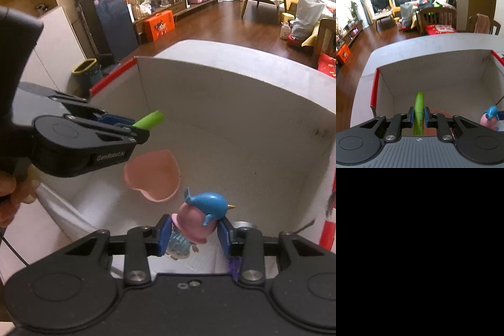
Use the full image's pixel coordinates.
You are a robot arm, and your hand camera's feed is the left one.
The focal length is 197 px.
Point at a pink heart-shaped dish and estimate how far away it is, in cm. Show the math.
Position in the image: (154, 174)
Endpoints: (128, 187), (179, 168)
Size in the image = sqrt((179 - 128)^2 + (187 - 168)^2) = 54 px
True size: about 6.7 cm
Distance from the camera = focal length * true size / size in the image = 197 * 6.7 / 54 = 24.4 cm
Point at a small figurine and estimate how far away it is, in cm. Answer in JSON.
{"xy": [199, 220], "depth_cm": 12.8}
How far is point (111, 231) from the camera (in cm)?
22.7
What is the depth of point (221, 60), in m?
0.394
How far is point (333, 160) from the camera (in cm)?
14.7
